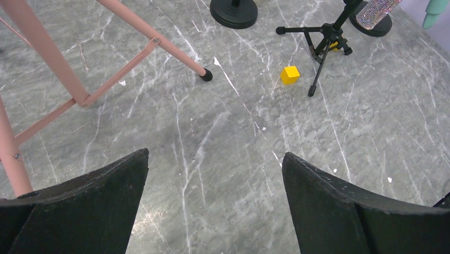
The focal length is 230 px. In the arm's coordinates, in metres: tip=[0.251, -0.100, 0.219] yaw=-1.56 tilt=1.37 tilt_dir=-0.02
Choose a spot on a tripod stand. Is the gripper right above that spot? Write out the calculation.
Tripod stand: at (331, 32)
Spot straight below the gripper: (196, 205)
Gap right in the picture: about 0.227 m
Gap up in the picture: about 0.307 m
Picture right, in the arm's axes = (cos(yaw), sin(yaw)) = (cos(-1.56), sin(-1.56)) = (0.011, -1.000)
Picture up, in the arm's axes = (-sin(yaw), cos(yaw)) = (1.000, 0.011)
Move = gap right * picture right + gap up * picture up = 0.227 * (0.011, -1.000) + 0.307 * (1.000, 0.011) = (0.309, -0.224) m
Goal = tip + move = (0.251, -0.100) + (0.309, -0.224) = (0.560, -0.324) m
Distance to move = sqrt(0.309^2 + (-0.224)^2) = 0.382 m
Lined up (within 0.02 m)? 0.382 >= 0.02, so no
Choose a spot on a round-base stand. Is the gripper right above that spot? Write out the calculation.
Round-base stand: at (233, 12)
Spot straight below the gripper: (196, 205)
Gap right in the picture: about 0.052 m
Gap up in the picture: about 0.400 m
Picture right, in the arm's axes = (cos(yaw), sin(yaw)) = (cos(-1.56), sin(-1.56)) = (0.011, -1.000)
Picture up, in the arm's axes = (-sin(yaw), cos(yaw)) = (1.000, 0.011)
Move = gap right * picture right + gap up * picture up = 0.052 * (0.011, -1.000) + 0.400 * (1.000, 0.011) = (0.401, -0.048) m
Goal = tip + move = (0.251, -0.100) + (0.401, -0.048) = (0.652, -0.148) m
Distance to move = sqrt(0.401^2 + (-0.048)^2) = 0.404 m
Lined up (within 0.02 m)? 0.404 >= 0.02, so no
